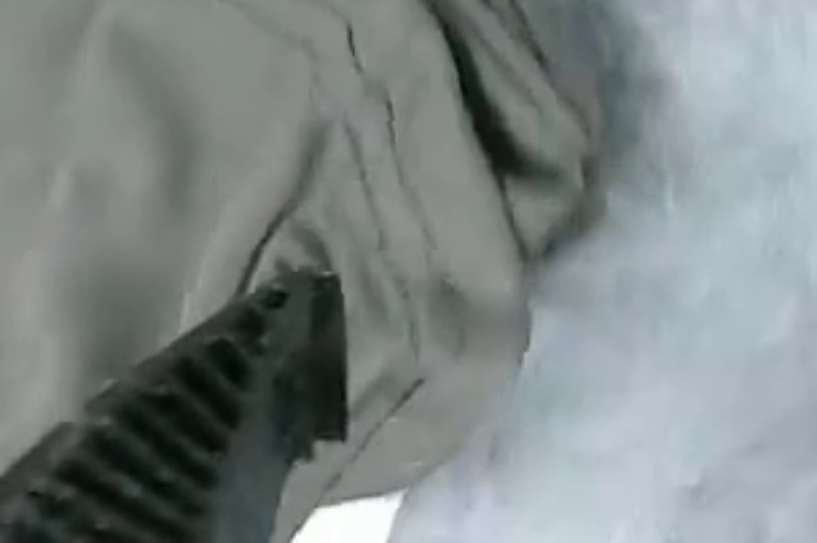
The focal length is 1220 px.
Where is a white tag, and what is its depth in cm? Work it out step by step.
Location: (353, 536)
Edge pixels: (315, 509), (388, 536)
Size in pixels = √((388 − 315)² + (536 − 509)²) = 78 px
Real size ≈ 1.3 cm
Depth = focal length × real size / size in pixels = 1220 × 1.3 / 78 = 20.3 cm
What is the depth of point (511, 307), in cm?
19.2
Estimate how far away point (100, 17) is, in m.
0.186
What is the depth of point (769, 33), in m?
0.178
